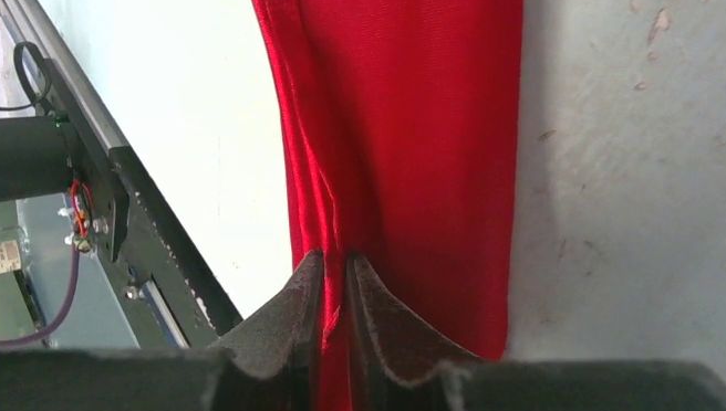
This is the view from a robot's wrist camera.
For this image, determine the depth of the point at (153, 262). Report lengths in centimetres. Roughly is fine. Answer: 31 centimetres.
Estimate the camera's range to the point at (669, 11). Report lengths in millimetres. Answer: 89 millimetres.
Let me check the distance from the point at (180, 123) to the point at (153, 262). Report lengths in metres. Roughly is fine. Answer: 0.11 metres.
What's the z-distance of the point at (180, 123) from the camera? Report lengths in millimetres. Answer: 244 millimetres.
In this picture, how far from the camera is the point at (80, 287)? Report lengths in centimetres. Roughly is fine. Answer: 47 centimetres.
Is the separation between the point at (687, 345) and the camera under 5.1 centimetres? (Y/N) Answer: N.
